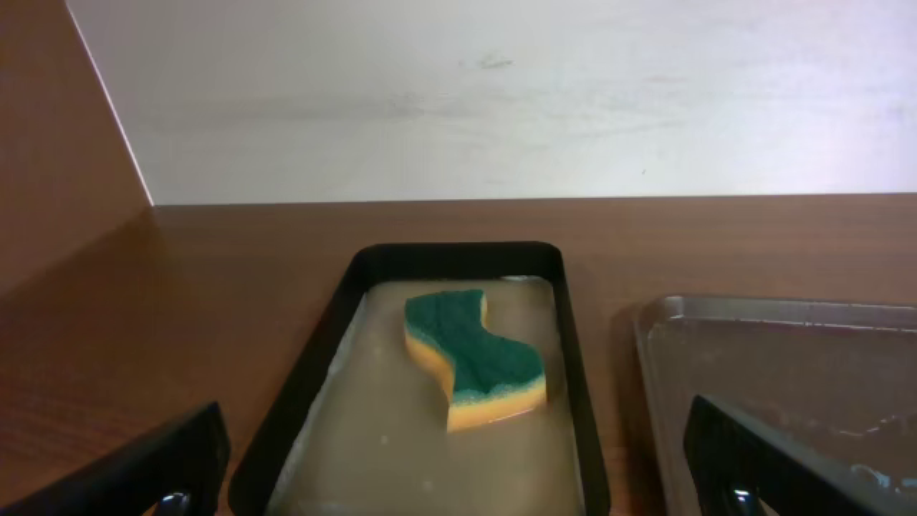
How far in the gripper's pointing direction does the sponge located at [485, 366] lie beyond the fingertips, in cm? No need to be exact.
18 centimeters more.
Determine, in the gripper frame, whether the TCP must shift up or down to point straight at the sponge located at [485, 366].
Move down.
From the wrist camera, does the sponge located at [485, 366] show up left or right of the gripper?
For the sponge located at [485, 366], it's right.
